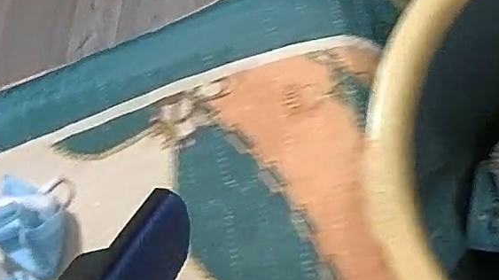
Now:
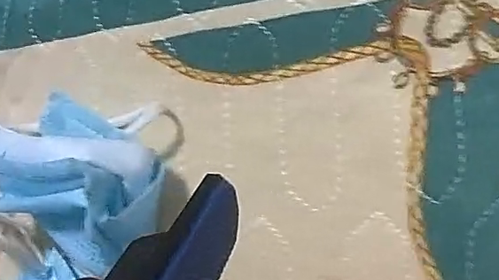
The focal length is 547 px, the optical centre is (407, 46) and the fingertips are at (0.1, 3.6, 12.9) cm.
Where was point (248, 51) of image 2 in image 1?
[99, 140]
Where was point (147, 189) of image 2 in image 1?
[51, 217]
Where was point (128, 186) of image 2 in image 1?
[41, 216]
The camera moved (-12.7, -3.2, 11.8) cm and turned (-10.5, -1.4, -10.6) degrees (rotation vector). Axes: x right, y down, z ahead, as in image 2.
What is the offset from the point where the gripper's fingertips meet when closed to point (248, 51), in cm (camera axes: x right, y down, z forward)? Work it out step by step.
Same point in image 1: (99, 140)
Lens distortion: too large to triangulate
Depth ≈ 17.3 cm
Right of the camera ≈ -5.2 cm
Down from the camera ≈ 0.2 cm
From the fingertips = (right, down, depth) - fingertips = (-5.2, 0.2, 17.3) - (0.1, 3.6, 12.9) = (-5.3, -3.4, 4.4) cm
Between the fingers? no
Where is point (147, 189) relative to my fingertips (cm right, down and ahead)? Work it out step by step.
Same point in image 1: (51, 217)
Lens distortion: too large to triangulate
Depth ≈ 15.1 cm
Right of the camera ≈ -8.0 cm
Down from the camera ≈ 4.4 cm
From the fingertips = (right, down, depth) - fingertips = (-8.0, 4.4, 15.1) - (0.1, 3.6, 12.9) = (-8.1, 0.8, 2.2) cm
Between the fingers? no
